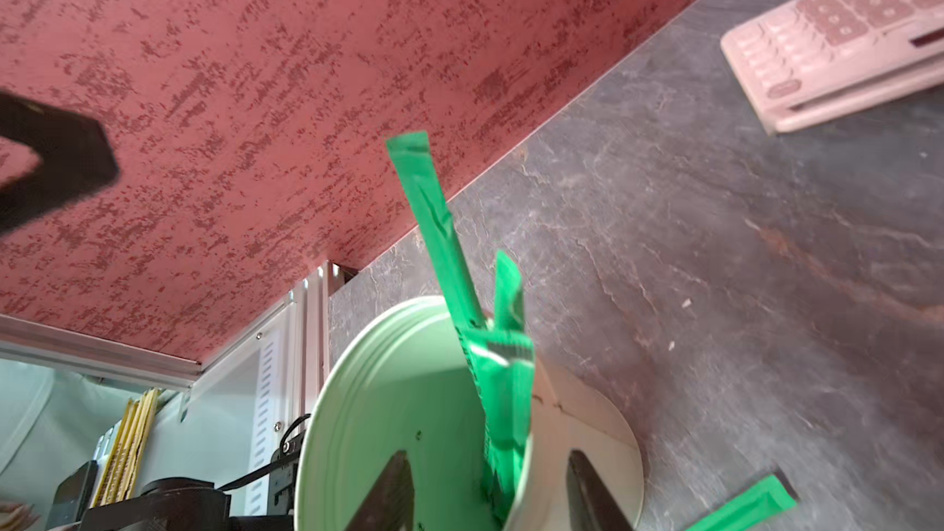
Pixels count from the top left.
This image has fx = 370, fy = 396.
* **the calculator left-right relation to gripper:** Right
* **end effector advance needed to reach the calculator:** 20.2 centimeters
* **Hand cam up/down from the gripper's centerline for the calculator:** Up
